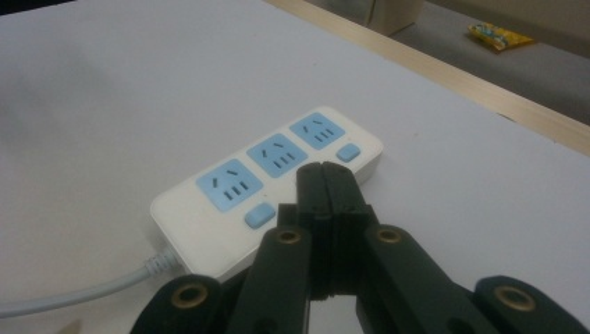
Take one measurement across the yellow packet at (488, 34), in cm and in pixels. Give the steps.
Actual size ≈ 31.8 cm
Opposite edges: (470, 28), (518, 45)
Size in the image = √((518 − 470)² + (45 − 28)²) = 51 px
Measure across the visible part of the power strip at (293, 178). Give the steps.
Actual size ≈ 16.5 cm
Opposite edges: (173, 248), (369, 134)
Size in the image = √((369 − 173)² + (248 − 134)²) = 227 px
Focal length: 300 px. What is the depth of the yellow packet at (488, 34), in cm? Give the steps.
Distance from the camera = focal length × actual size / size in the image = 300 × 31.8 / 51 = 187.1 cm
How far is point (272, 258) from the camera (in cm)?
6.3
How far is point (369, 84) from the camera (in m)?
0.345
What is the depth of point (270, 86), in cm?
33.0
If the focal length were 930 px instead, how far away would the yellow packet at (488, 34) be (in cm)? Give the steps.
Distance from the camera = focal length × actual size / size in the image = 930 × 31.8 / 51 = 579.9 cm
